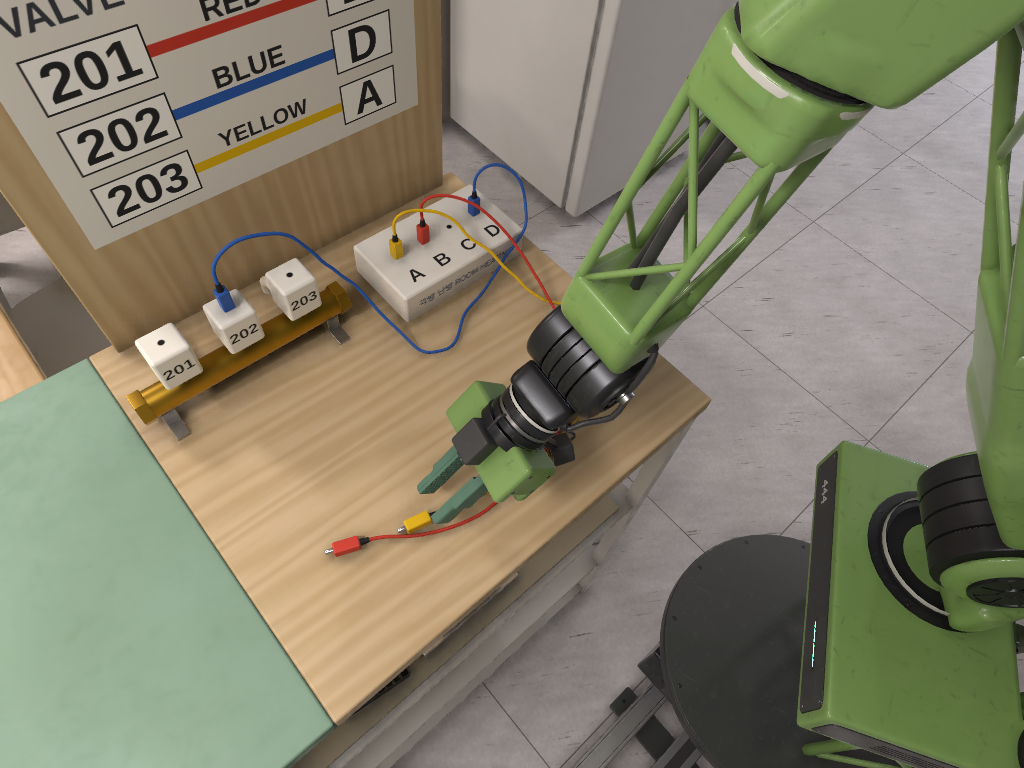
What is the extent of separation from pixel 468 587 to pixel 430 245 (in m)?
0.44

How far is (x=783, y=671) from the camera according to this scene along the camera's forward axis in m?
1.26

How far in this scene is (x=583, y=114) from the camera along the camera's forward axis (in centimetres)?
187.7

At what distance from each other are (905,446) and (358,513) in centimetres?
167.6

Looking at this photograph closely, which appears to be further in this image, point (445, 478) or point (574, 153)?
point (574, 153)

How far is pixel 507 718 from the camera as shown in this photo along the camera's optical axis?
4.633 ft

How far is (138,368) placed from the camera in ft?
2.65

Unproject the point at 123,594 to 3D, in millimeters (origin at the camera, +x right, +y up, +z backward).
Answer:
(-387, -210, -669)

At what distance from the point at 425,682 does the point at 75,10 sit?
2.831ft

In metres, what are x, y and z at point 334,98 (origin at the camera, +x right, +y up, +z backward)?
(-0.205, 0.330, -0.775)

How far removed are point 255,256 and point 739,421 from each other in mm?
1401

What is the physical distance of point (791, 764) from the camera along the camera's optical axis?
3.852 feet

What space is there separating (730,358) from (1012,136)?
1.63 metres

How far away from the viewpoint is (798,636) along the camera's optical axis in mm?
1293

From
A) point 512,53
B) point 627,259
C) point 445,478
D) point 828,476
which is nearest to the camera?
point 627,259

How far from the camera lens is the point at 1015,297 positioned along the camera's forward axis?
40.4 cm

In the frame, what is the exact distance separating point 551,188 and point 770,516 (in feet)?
3.92

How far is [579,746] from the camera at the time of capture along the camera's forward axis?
4.577 ft

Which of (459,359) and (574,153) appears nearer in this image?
(459,359)

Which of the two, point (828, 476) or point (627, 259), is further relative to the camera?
point (828, 476)

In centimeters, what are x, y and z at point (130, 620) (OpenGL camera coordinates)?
(-37.3, -23.1, -65.6)

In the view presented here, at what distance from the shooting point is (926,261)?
2243 millimetres

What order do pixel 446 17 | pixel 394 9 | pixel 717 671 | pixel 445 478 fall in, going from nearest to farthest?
pixel 445 478, pixel 394 9, pixel 717 671, pixel 446 17
